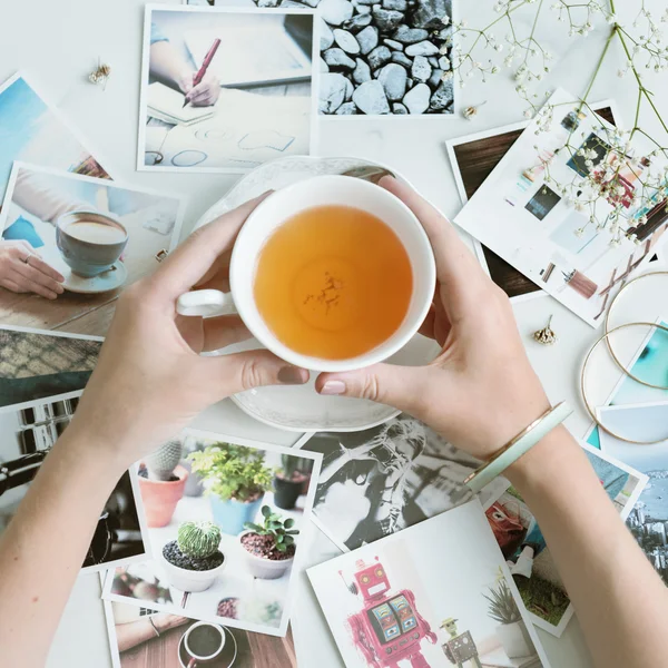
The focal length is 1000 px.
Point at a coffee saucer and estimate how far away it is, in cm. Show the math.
Pixel: (304, 396)
Edge pixels: (288, 158), (326, 430)
Apparent size = sqrt((326 - 288)**2 + (430 - 158)**2) = 275 px
True size ~ 14.7 cm
Distance = focal length * true size / apparent size = 1000 * 14.7 / 275 = 53.5 cm
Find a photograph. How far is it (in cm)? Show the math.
Pixel: (563, 210)
Edge pixels: (526, 130), (615, 293)
Apparent size = sqrt((615 - 526)**2 + (293 - 130)**2) = 186 px
True size ~ 10.5 cm
Distance = focal length * true size / apparent size = 1000 * 10.5 / 186 = 56.5 cm
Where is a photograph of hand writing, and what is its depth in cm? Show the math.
Pixel: (225, 87)
Edge pixels: (140, 127), (312, 47)
Apparent size = sqrt((312 - 140)**2 + (127 - 47)**2) = 190 px
True size ~ 10.9 cm
Distance = focal length * true size / apparent size = 1000 * 10.9 / 190 = 57.4 cm
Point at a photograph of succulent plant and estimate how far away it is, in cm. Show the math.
Pixel: (222, 530)
Edge pixels: (179, 615), (264, 443)
Apparent size = sqrt((264 - 179)**2 + (615 - 443)**2) = 192 px
True size ~ 10.6 cm
Distance = focal length * true size / apparent size = 1000 * 10.6 / 192 = 55.2 cm
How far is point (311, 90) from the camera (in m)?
0.573
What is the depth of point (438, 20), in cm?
57.6
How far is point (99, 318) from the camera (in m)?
0.561
